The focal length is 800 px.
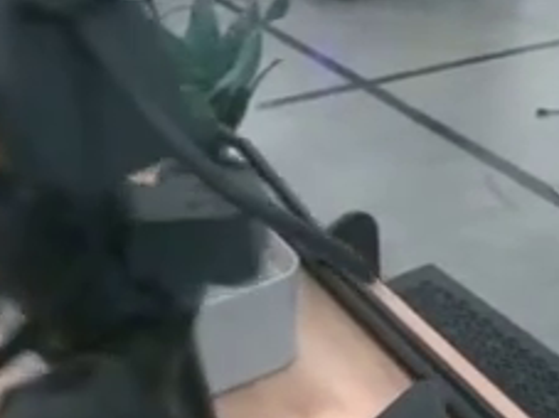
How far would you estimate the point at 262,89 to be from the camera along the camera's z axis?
3.613 m

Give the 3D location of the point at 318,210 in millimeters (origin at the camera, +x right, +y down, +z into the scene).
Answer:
(137, 6, 2608)

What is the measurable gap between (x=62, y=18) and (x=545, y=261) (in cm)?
211.3

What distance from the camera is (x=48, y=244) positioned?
1.043 feet

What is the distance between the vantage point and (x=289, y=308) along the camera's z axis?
56.3 centimetres

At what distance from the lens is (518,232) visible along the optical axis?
2.368 m

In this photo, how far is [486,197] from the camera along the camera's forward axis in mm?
2579

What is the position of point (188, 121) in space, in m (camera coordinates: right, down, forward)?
(-0.028, -0.028, 0.279)

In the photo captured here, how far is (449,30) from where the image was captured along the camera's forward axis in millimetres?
4215

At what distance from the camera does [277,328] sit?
22.20 inches

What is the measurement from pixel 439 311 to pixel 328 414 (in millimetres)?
554

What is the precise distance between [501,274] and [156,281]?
6.423ft

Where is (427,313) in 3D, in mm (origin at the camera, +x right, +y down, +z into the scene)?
(202, 142, 1068)

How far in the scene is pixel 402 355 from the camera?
57.2 cm

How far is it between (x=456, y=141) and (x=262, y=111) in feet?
2.756

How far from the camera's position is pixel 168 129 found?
10.77 inches

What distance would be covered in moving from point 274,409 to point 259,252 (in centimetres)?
23.8
